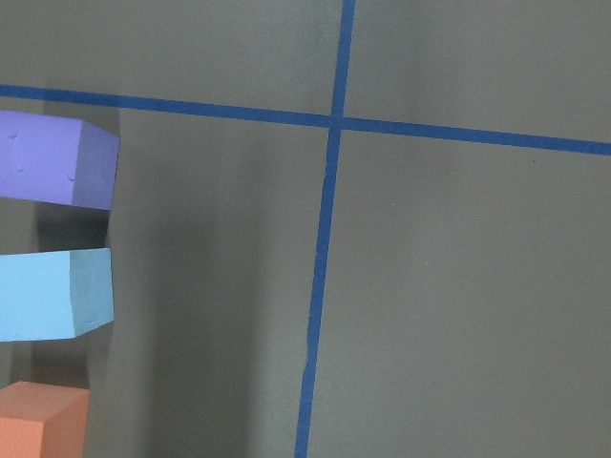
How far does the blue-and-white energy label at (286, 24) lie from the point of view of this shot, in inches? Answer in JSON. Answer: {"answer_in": null}
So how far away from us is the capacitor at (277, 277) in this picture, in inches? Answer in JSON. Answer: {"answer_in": null}
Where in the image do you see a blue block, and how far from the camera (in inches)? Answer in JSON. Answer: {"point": [52, 295], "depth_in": 11.7}
